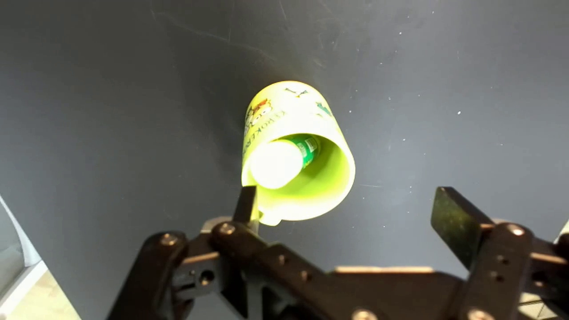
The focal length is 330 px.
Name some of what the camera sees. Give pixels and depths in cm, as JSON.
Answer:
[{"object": "gluestick", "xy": [278, 164], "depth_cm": 22.1}]

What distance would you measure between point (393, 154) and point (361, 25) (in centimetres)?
14.5

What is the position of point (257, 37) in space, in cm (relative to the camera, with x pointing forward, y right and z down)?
(27.7, -2.4, -10.6)

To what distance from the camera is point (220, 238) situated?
11.0 cm

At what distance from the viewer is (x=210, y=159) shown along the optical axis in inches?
13.54

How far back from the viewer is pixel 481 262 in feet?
0.297

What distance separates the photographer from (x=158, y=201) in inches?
14.65

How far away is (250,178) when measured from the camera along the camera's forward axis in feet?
0.806

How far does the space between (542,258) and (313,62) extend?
9.01 inches

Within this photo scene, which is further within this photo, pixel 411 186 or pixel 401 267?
pixel 401 267

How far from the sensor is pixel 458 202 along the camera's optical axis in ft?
0.455

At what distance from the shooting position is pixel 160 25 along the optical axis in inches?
10.52

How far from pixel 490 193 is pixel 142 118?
409 mm

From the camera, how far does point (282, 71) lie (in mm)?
296

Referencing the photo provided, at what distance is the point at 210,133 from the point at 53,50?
0.476 ft

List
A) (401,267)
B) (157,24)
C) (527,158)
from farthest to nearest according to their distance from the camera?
1. (401,267)
2. (527,158)
3. (157,24)

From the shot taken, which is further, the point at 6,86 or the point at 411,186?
the point at 411,186

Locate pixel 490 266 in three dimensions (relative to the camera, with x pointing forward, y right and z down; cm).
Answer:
(8.9, 5.6, 2.8)
